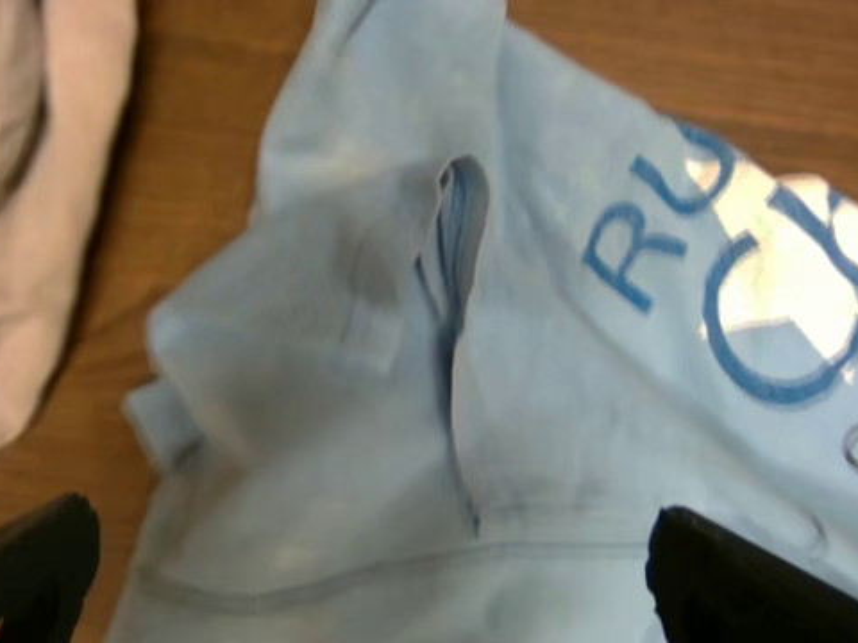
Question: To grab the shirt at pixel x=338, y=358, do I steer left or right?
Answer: Left

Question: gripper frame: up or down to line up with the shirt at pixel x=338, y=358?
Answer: Down

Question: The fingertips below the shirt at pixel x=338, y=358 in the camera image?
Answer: Yes

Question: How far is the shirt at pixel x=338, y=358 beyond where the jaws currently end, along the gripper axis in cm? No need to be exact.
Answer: 9 centimeters

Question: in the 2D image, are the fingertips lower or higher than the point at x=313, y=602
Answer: Higher

